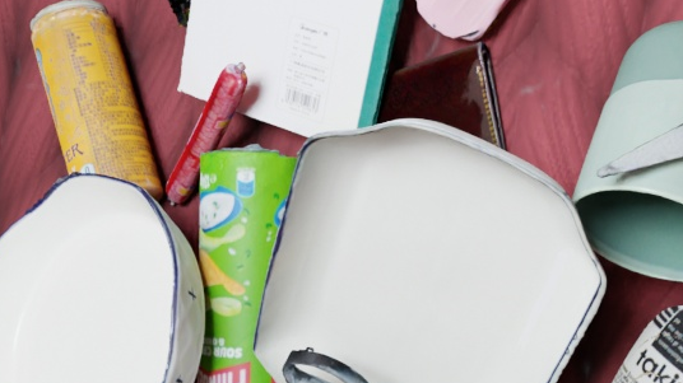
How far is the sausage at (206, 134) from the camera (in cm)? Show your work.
Endpoints: (242, 64), (172, 204)
Real span ≈ 10.1 cm
Span in the image = sqrt((242 - 172)^2 + (204 - 64)^2) = 157 px
Focal length ≈ 1170 px
Depth = focal length * real span / span in the image = 1170 * 10.1 / 157 = 75.3 cm
